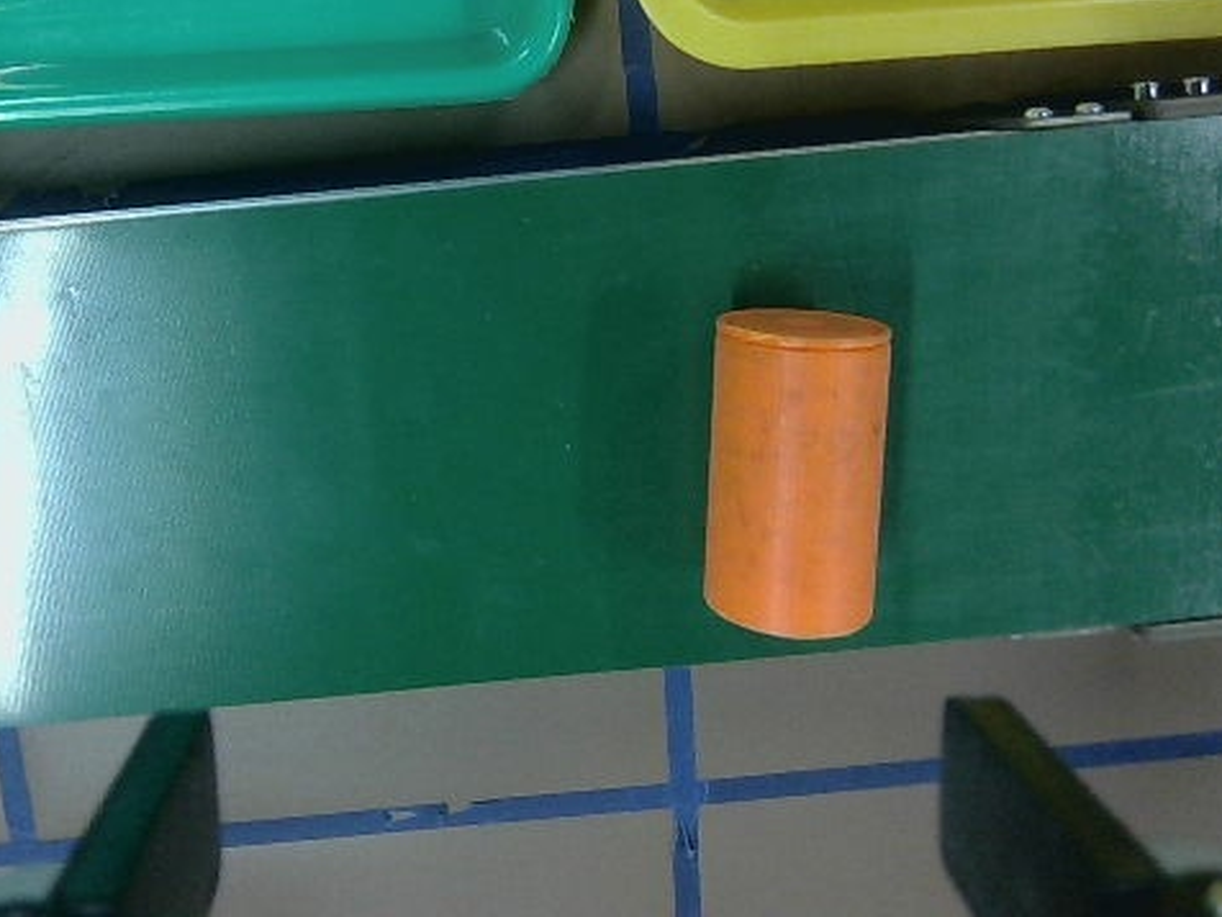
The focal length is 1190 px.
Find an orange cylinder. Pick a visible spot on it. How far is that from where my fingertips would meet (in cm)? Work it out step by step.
Where the fingertips would meet: pixel (573, 739), depth ≈ 16.0 cm
Orange cylinder: pixel (799, 389), depth ≈ 31.1 cm
Ahead = object depth - fingertip depth = 31.1 - 16.0 = 15.1 cm
Right of the fingertips ≈ 7.0 cm
Down from the fingertips ≈ -3.5 cm
Straight-line distance = √(ahead² + right² + down²) = √(15.1² + 7.0² + (-3.5)²) = 17.0 cm
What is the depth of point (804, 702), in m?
0.43
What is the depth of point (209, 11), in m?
0.39
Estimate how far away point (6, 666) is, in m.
0.35
